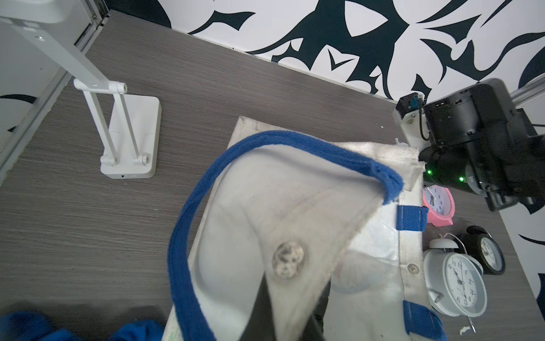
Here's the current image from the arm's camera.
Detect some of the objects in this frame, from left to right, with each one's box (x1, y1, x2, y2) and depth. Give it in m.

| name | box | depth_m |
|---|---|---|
| blue cloth | [396, 205, 429, 232] | 0.235 |
| pink alarm clock | [423, 185, 455, 227] | 0.460 |
| white alarm clock | [424, 249, 487, 317] | 0.365 |
| black alarm clock | [459, 225, 506, 275] | 0.421 |

